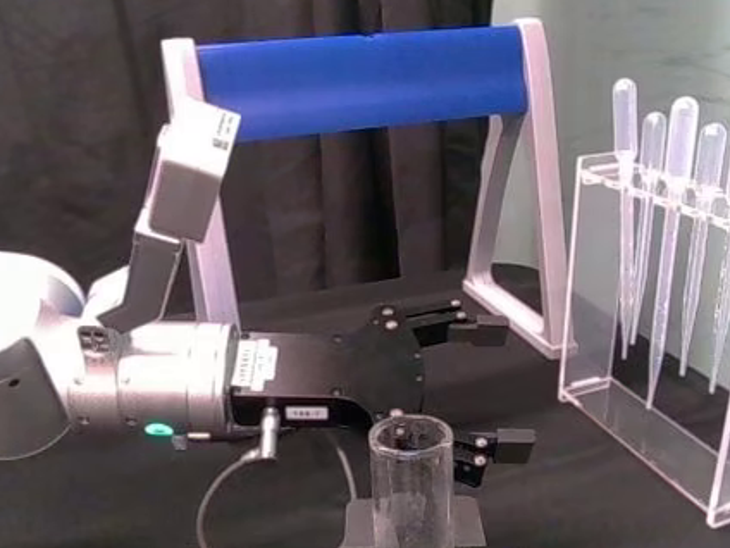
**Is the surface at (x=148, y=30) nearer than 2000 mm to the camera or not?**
yes

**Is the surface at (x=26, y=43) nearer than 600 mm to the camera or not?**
no

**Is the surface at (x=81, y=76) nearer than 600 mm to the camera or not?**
no

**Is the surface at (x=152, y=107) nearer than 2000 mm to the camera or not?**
yes

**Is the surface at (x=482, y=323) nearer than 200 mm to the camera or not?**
no

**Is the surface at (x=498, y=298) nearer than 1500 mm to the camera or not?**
yes

